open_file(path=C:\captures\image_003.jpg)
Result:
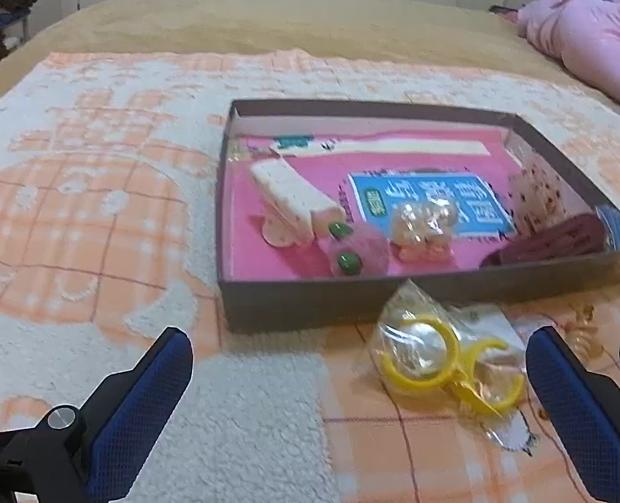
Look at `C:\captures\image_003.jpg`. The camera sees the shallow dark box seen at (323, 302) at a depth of 21cm.
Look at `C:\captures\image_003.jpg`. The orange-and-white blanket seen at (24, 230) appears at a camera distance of 25cm.
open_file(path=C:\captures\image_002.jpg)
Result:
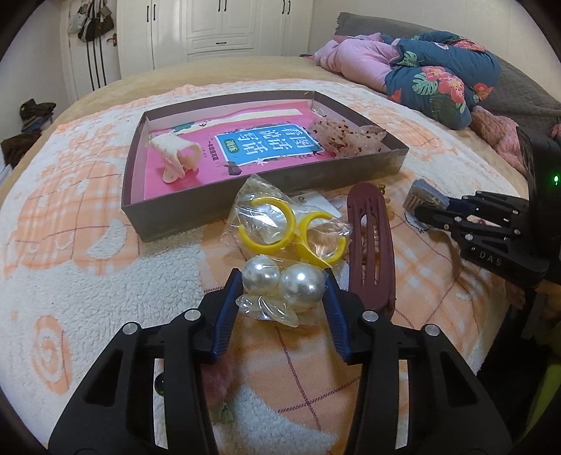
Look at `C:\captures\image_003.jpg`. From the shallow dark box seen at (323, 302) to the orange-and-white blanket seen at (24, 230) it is 23cm.
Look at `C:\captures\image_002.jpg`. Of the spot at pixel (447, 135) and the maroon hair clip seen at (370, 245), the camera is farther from the spot at pixel (447, 135).
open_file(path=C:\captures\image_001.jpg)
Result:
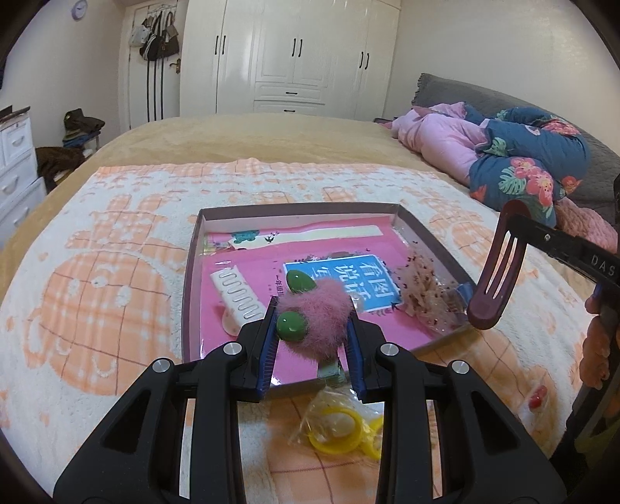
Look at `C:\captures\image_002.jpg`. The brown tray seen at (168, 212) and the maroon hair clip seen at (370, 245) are 14cm apart.
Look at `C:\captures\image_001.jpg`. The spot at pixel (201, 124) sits 96cm from the camera.
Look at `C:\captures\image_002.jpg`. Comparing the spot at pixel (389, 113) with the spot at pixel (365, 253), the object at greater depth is the spot at pixel (389, 113).
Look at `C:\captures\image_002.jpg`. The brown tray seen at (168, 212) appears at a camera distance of 14cm.
